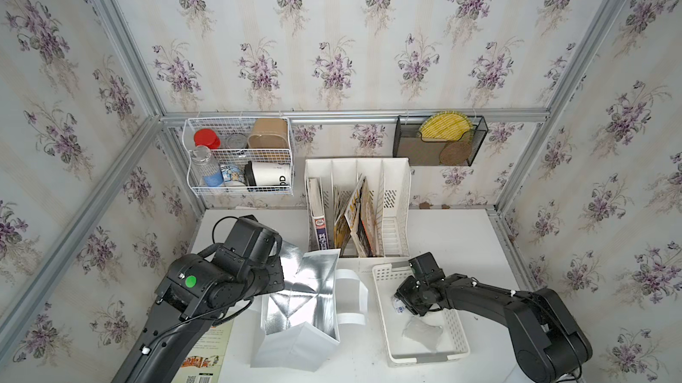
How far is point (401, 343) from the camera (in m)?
0.888
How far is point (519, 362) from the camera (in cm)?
51.0
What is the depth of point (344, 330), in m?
0.908
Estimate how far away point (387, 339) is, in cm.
81.0
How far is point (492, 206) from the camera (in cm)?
127.5
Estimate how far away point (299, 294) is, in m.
0.941
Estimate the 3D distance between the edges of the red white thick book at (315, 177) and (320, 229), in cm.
19.1
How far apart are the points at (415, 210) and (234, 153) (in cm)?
70.9
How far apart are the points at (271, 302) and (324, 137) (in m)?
0.563
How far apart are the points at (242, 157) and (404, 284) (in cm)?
61.7
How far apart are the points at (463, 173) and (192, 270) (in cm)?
104.1
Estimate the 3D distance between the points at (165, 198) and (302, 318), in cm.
60.2
